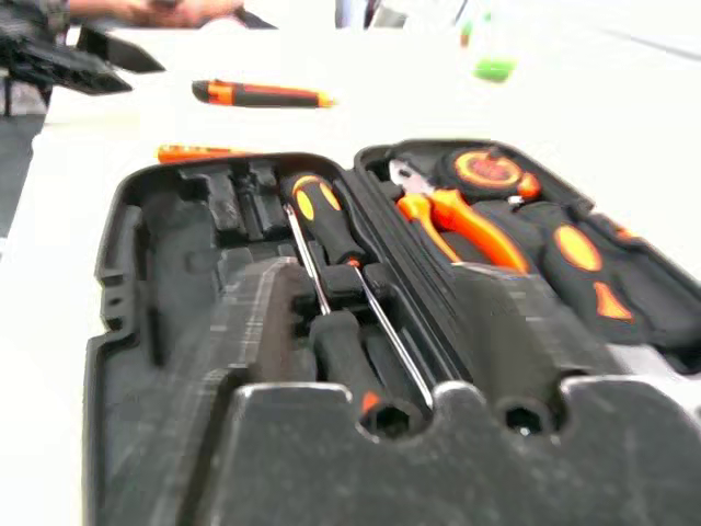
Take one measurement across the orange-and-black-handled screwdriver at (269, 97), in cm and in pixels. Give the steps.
True size ~ 14.6 cm
Edges: (191, 89), (334, 104)
Size in the image = sqrt((334 - 191)**2 + (104 - 89)**2) = 144 px
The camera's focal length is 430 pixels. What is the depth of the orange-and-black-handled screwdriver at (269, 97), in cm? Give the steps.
Distance = focal length * true size / size in the image = 430 * 14.6 / 144 = 43.6 cm
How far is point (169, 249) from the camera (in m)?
0.246
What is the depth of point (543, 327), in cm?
7.2
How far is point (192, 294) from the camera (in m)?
0.219
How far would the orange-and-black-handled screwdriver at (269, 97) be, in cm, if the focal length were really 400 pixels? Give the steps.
Distance = focal length * true size / size in the image = 400 * 14.6 / 144 = 40.6 cm
